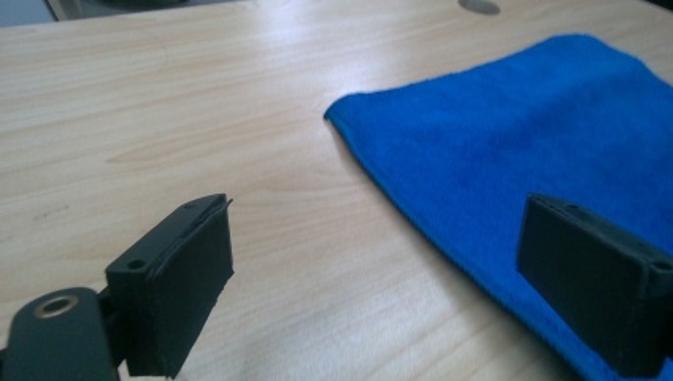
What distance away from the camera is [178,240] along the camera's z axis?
0.072 meters

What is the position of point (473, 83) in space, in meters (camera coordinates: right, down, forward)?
(0.109, -0.085, 0.273)

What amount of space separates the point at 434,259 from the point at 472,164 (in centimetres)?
7.5

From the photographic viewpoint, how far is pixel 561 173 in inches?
8.40

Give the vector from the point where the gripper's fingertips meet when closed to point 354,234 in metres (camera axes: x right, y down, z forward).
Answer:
(-0.001, 0.014, 0.060)

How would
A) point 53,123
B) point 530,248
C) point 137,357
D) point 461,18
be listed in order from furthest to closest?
point 461,18, point 53,123, point 530,248, point 137,357

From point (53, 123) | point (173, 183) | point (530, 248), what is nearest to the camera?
point (530, 248)

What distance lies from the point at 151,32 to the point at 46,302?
11.29 inches

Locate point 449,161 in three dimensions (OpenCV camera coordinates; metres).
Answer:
(0.069, -0.018, 0.211)

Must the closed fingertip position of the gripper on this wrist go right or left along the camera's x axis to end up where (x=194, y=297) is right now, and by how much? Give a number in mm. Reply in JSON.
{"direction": "left", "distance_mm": 41}

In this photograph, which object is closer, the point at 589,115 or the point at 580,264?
the point at 580,264

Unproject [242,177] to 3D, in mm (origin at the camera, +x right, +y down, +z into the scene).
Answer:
(-52, -8, 191)

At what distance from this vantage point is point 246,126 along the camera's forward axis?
0.218 m

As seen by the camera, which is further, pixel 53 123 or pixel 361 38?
pixel 361 38

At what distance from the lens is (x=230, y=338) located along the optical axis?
0.136m

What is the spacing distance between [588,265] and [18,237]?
21.4 cm

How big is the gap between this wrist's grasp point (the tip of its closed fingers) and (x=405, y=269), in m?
0.063

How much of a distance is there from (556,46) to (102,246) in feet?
1.287

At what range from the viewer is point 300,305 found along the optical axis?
0.147 metres

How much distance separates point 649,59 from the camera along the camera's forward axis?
341mm

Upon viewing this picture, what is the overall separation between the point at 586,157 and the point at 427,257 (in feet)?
0.470

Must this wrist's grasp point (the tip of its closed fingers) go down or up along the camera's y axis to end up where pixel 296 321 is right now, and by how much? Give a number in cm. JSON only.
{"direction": "down", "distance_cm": 4.7}

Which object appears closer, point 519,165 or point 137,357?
point 137,357

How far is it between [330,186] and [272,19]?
0.683ft

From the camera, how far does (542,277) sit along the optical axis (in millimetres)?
89

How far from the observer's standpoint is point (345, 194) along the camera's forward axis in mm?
189

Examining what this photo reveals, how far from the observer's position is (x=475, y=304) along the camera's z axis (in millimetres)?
155
